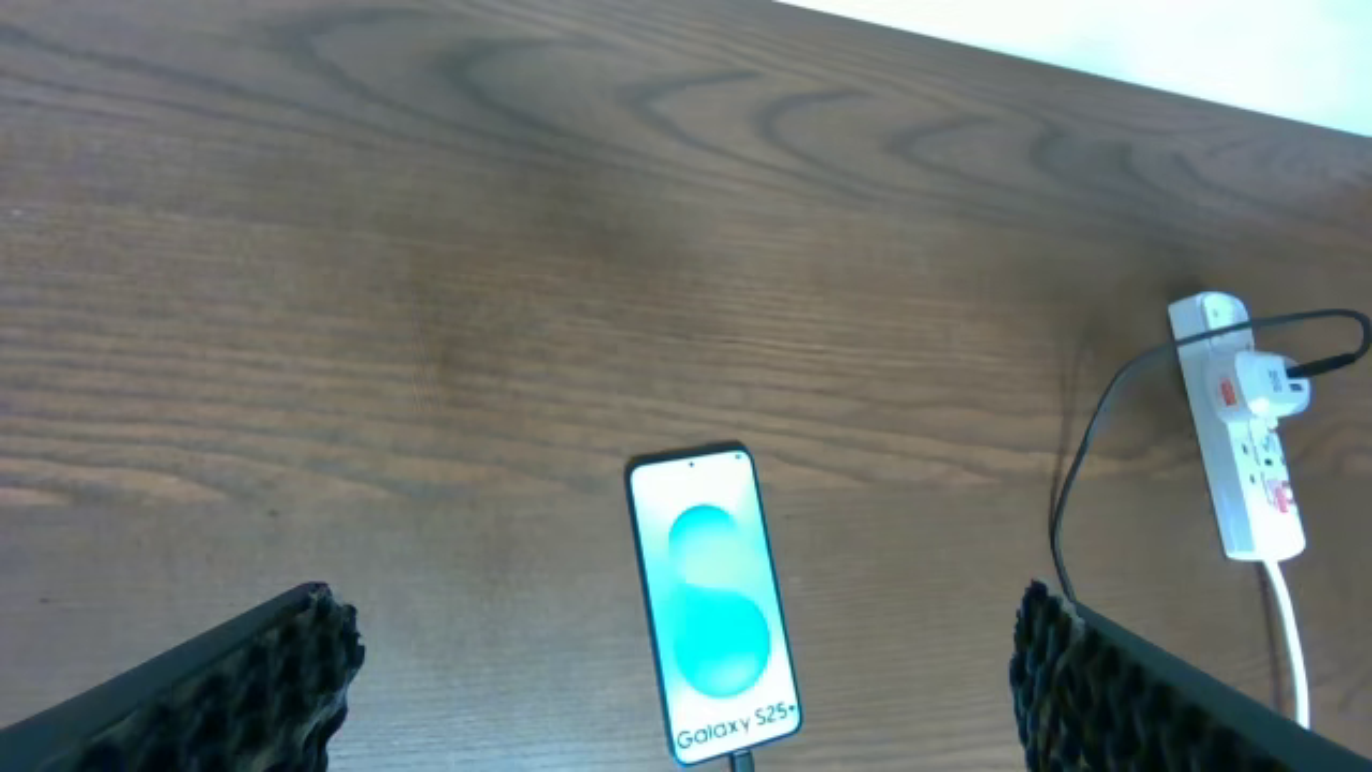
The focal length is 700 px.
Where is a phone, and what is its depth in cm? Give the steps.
Pixel: (712, 592)
Edges: (649, 613), (780, 591)
Span in the image = sqrt((780 - 649)^2 + (613 - 591)^2) = 133 px
Real span ≈ 7.5 cm
Distance = focal length * real span / span in the image = 700 * 7.5 / 133 = 39.5 cm
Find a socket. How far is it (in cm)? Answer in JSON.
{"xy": [1240, 442], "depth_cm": 51.5}
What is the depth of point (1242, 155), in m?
0.648
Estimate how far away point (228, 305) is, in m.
0.339
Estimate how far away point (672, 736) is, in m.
0.356
